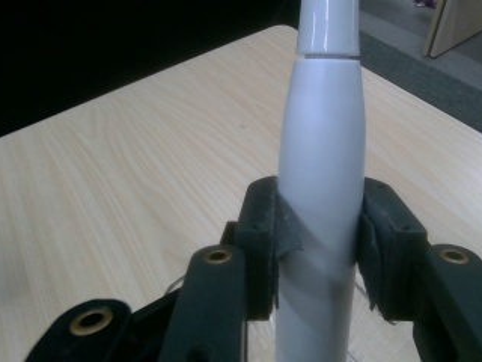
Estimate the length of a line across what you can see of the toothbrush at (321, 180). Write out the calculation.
Actual size ~ 2.3 cm
Edges: (277, 179), (363, 182)
Apparent size = sqrt((363 - 277)**2 + (182 - 179)**2) = 86 px
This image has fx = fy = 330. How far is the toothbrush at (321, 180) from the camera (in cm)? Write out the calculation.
Depth = focal length * actual size / apparent size = 330 * 2.3 / 86 = 8.8 cm
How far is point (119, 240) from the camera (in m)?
0.309
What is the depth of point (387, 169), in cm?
34.6
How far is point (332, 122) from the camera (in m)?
0.081
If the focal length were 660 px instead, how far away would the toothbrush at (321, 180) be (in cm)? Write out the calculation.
Depth = focal length * actual size / apparent size = 660 * 2.3 / 86 = 17.7 cm
